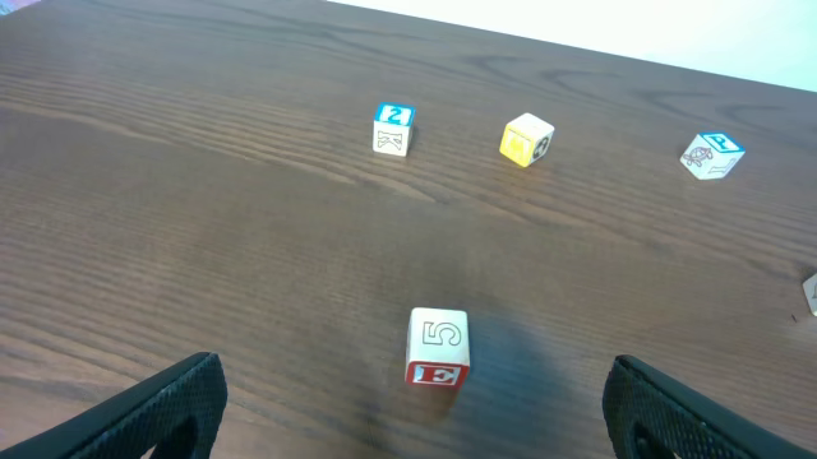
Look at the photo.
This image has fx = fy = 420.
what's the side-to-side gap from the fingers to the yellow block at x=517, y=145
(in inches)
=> 3.5 inches to the right or so.
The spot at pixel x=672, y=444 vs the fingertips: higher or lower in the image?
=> The spot at pixel x=672, y=444 is lower in the image.
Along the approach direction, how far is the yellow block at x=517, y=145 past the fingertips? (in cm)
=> Close to 27.5 centimeters.
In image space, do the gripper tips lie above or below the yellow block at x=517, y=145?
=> The gripper tips appear below the yellow block at x=517, y=145 in the image.
